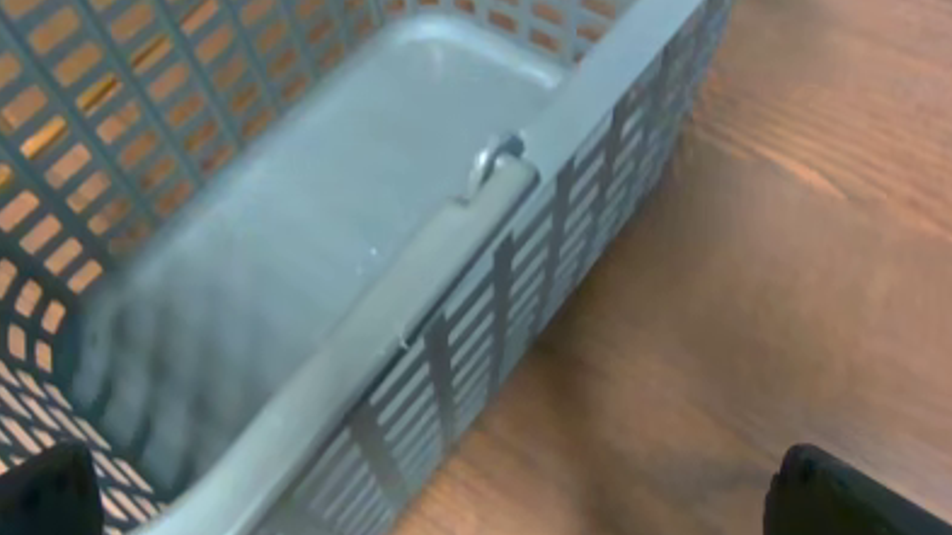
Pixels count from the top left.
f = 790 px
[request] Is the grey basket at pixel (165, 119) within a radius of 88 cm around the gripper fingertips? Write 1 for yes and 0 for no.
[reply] 1
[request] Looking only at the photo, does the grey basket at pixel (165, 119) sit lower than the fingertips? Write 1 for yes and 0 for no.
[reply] 0
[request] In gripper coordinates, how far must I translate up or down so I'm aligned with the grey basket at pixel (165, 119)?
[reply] down 8.1 cm
